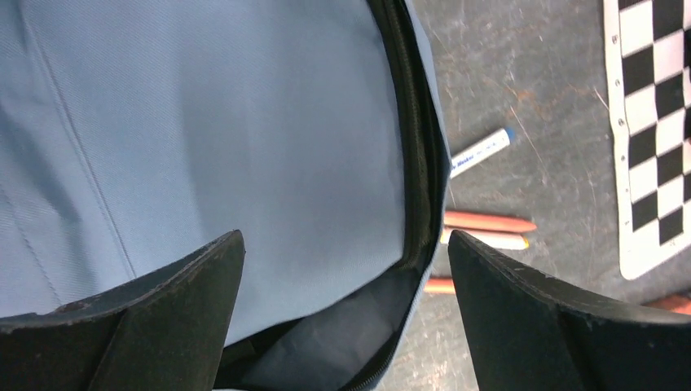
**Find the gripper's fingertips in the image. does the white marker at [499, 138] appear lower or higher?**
higher

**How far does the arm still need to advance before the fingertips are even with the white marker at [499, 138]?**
about 0.129 meters

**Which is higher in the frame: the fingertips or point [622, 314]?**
the fingertips

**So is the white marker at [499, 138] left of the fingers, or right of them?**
right

